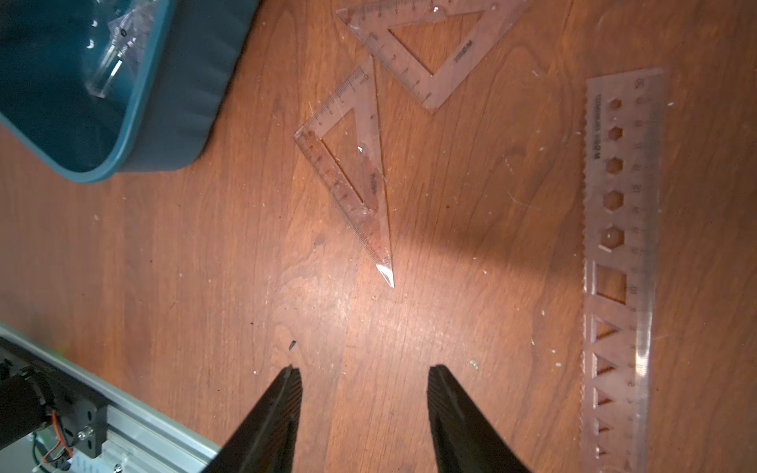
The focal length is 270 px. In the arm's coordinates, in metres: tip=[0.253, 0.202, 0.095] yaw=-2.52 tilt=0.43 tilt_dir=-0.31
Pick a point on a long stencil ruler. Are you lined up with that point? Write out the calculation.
Long stencil ruler: at (618, 262)
Spot straight below the gripper: (405, 299)
Gap right in the image ≈ 0.115 m
Gap up in the image ≈ 0.032 m
Image right, in the arm's axes = (cos(yaw), sin(yaw)) = (cos(-2.52), sin(-2.52)) = (-0.813, -0.582)
Image up, in the arm's axes = (-sin(yaw), cos(yaw)) = (0.582, -0.813)
Move = gap right × image right + gap up × image up = 0.115 × (-0.813, -0.582) + 0.032 × (0.582, -0.813) = (-0.075, -0.093) m
Goal = tip + move = (0.253, 0.202) + (-0.075, -0.093) = (0.178, 0.109) m
Distance to move = √((-0.075)² + (-0.093)²) = 0.119 m
Lined up (within 0.02 m)? 0.119 ≥ 0.02, so no
